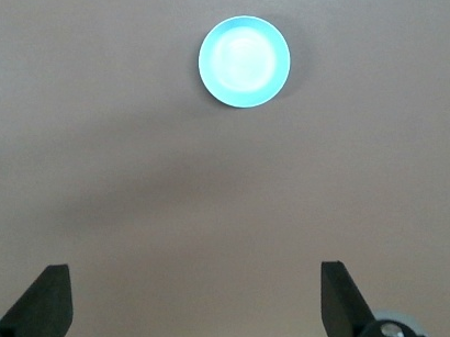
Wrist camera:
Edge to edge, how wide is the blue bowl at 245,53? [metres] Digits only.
0.123
